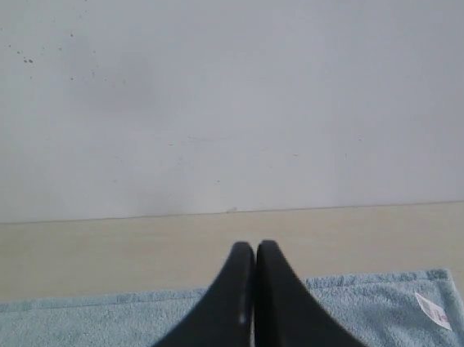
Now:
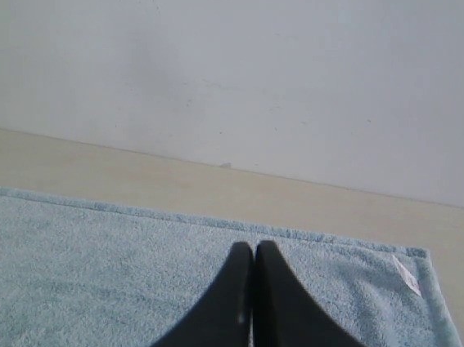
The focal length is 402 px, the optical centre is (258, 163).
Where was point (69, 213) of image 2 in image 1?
[95, 315]
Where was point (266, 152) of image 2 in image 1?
[267, 191]
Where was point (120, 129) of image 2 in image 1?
[121, 201]
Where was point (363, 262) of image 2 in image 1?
[388, 300]
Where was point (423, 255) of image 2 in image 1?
[444, 277]
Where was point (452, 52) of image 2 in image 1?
[425, 63]
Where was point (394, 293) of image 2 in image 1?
[424, 332]
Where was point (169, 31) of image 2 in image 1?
[143, 103]
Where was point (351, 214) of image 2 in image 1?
[365, 241]
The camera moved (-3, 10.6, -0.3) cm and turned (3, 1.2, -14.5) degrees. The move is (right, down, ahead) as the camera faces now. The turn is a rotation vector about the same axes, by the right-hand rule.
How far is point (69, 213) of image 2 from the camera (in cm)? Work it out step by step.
Same point in image 1: (95, 315)
Lens distortion: small
Without the rotation = (95, 315) rotated by (-3, -1.2, 14.5) degrees = (45, 292)
Disparity in y = 292 − 213 = 79 px
Pixels from centre = 292 − 163 = 129 px
Depth = (focal length × move down − pixels from centre × move ahead) ÷ disparity = (402 × 10.6 − 129 × (-0.3)) ÷ 79 = (4261.2 − (-38.7)) ÷ 79 = 4299.9 ÷ 79 = 54.4 cm
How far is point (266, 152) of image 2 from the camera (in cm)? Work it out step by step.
Same point in image 1: (267, 191)
Lens distortion: small
Without the rotation = (267, 191) rotated by (-3, -1.2, 14.5) degrees = (249, 212)
Disparity in y = 212 − 152 = 60 px
Pixels from centre = 212 − 163 = 49 px
Depth = (focal length × move down − pixels from centre × move ahead) ÷ disparity = (402 × 10.6 − 49 × (-0.3)) ÷ 60 = (4261.2 − (-14.7)) ÷ 60 = 4275.9 ÷ 60 = 71.3 cm
